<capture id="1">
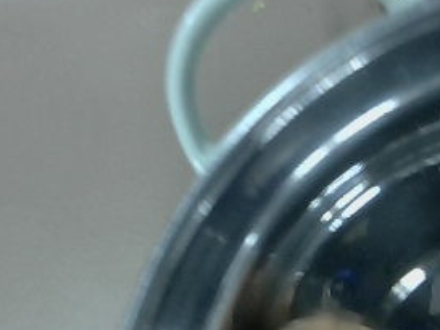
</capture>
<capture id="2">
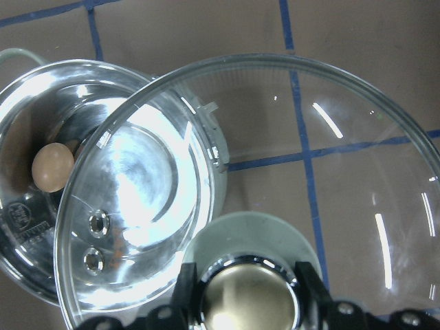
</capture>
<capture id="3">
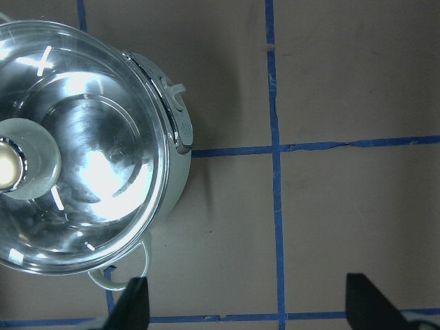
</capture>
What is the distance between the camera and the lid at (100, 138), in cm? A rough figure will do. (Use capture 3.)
About 38 centimeters from the camera.
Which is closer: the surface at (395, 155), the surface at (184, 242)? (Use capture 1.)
Looks like the surface at (184, 242).
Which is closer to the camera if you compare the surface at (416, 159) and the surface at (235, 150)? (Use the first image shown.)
I'd say the surface at (235, 150).
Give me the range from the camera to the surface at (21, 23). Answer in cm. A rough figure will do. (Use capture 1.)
34 centimeters or so.
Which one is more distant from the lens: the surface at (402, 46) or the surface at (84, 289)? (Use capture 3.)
I think the surface at (84, 289).
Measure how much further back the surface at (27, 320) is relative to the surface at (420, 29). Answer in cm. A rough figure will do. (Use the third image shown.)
Around 8 centimeters deeper.
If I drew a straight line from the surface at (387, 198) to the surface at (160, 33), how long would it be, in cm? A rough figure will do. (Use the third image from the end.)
Around 15 centimeters, point to point.
